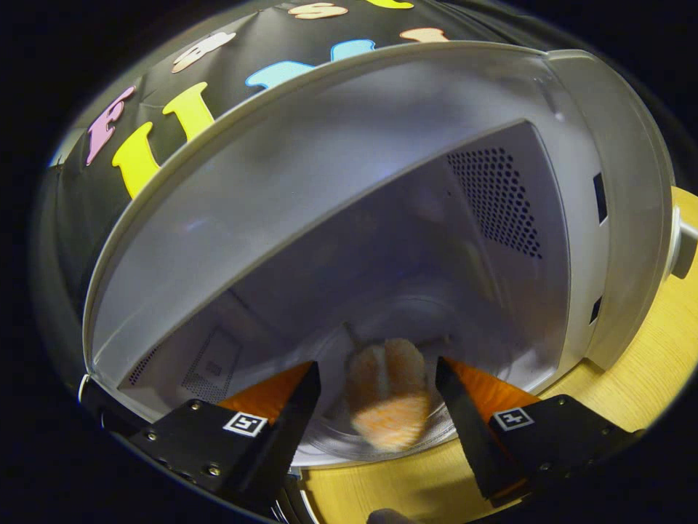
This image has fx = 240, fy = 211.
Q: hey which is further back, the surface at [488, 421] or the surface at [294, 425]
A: the surface at [294, 425]
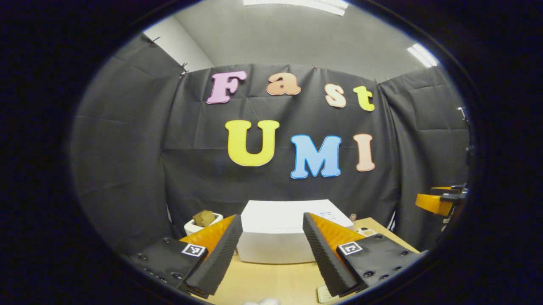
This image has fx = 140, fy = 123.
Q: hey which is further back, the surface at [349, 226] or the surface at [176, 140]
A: the surface at [176, 140]
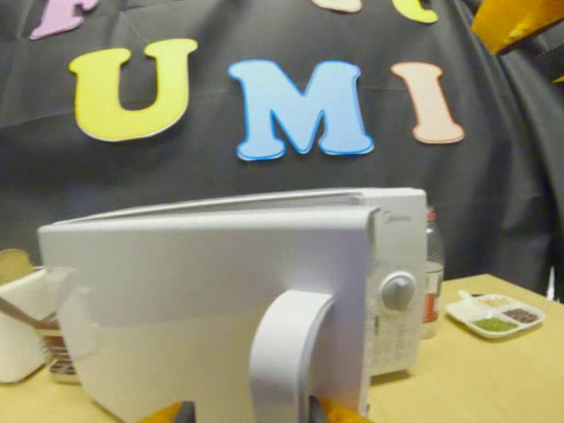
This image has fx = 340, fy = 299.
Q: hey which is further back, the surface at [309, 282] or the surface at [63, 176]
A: the surface at [63, 176]
